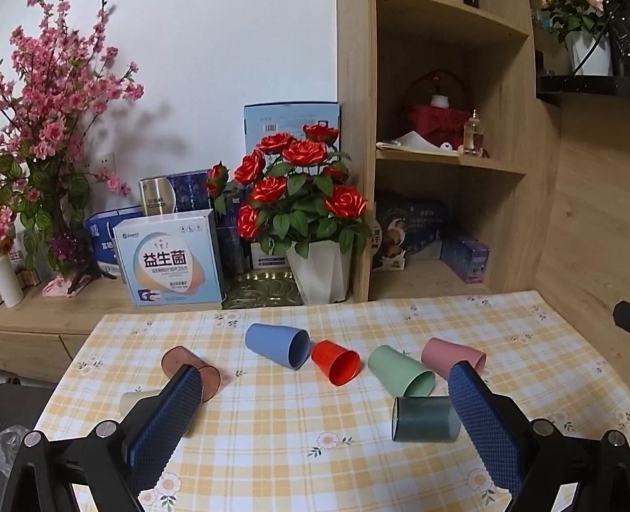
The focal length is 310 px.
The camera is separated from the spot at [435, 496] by 10.8 in.
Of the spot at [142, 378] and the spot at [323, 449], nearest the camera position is the spot at [323, 449].
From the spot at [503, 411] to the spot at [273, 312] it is 25.2 in.
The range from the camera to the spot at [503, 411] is 2.8 in.
